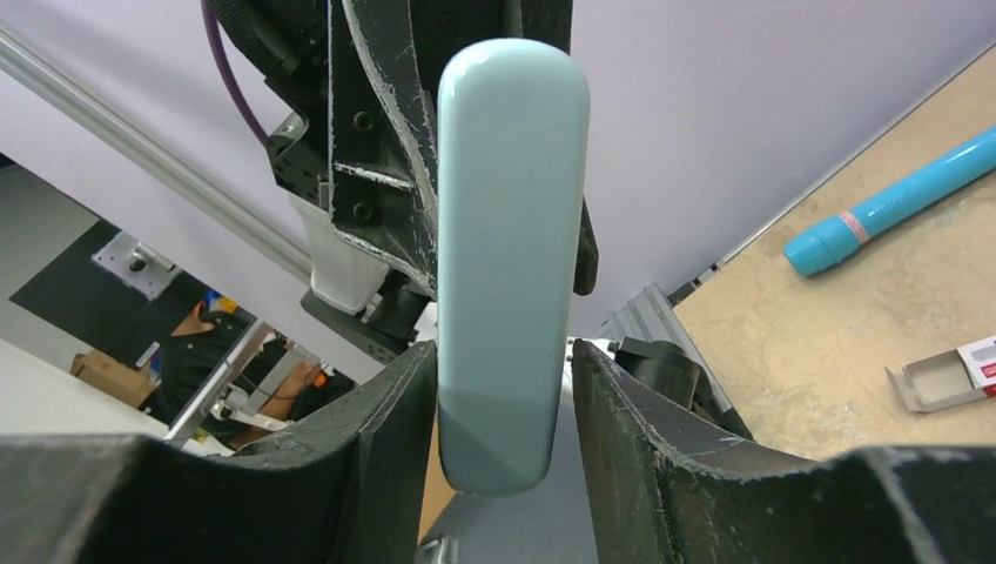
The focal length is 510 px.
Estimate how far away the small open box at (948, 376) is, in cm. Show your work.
Actual size: about 4.1 cm
Opposite edges: (941, 354), (958, 406)
Size in the image = sqrt((958 - 941)^2 + (406 - 354)^2) = 55 px
Distance from the camera = focal length * actual size / size in the image = 510 * 4.1 / 55 = 38.0 cm
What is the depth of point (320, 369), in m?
1.066
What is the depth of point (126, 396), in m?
2.434
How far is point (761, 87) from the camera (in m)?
0.614
